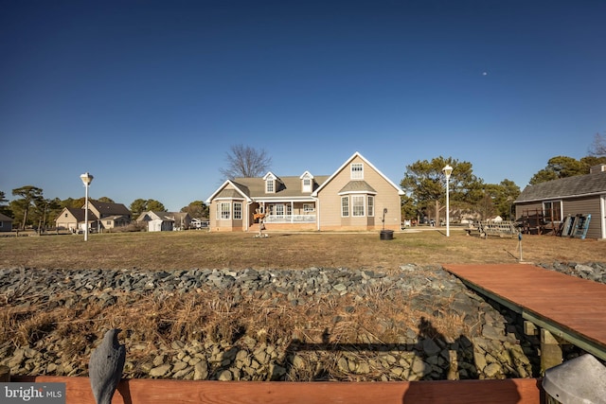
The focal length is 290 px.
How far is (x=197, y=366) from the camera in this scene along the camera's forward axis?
4500 mm

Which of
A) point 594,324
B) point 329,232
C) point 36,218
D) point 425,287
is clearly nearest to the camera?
point 594,324

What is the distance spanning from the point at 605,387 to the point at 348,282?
580 centimetres

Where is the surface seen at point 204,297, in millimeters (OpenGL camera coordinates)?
(-2206, -2153, -6461)

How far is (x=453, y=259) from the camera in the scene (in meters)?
9.32

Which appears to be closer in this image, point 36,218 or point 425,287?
point 425,287

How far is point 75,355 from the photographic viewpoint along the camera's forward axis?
4.97m

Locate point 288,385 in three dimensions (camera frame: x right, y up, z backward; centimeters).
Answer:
(-10, -124, -193)

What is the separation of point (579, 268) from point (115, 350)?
1059 centimetres

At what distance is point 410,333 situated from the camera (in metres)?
5.16

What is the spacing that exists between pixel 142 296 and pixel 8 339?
2241 mm

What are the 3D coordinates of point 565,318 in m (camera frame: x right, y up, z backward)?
(3.44, -1.53, -3.76)

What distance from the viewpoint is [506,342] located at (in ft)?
16.6

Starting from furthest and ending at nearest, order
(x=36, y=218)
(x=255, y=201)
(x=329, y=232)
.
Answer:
1. (x=36, y=218)
2. (x=255, y=201)
3. (x=329, y=232)

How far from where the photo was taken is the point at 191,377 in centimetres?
436

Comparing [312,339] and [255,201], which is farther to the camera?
[255,201]

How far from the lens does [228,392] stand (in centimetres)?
190

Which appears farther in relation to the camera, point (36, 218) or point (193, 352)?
point (36, 218)

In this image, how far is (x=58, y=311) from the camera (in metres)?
6.12

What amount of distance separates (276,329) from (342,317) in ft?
4.27

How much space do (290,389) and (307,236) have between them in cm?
1737

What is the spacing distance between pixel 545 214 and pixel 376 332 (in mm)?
21707

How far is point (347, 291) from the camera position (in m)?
6.52
